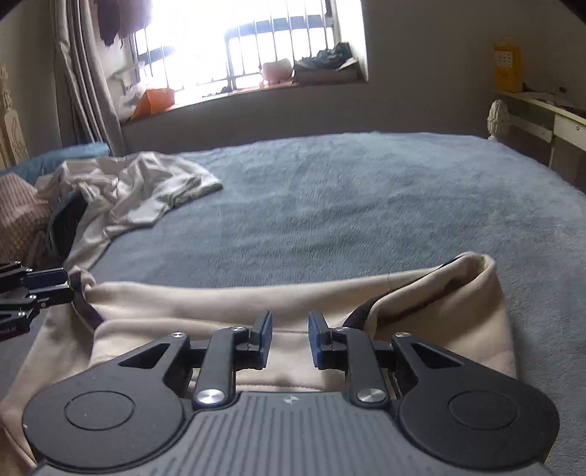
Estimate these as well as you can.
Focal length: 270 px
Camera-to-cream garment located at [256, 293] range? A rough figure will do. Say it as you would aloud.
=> Twenty-one centimetres.
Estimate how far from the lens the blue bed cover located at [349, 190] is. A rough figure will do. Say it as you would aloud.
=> Forty centimetres.
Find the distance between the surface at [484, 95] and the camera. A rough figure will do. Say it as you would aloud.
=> One hundred six centimetres.
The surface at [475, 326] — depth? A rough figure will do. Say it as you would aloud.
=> Sixteen centimetres.
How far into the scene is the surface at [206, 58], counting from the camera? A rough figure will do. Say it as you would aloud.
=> One hundred seventy-one centimetres.
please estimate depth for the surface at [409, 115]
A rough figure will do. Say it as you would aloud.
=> One hundred twenty-two centimetres.
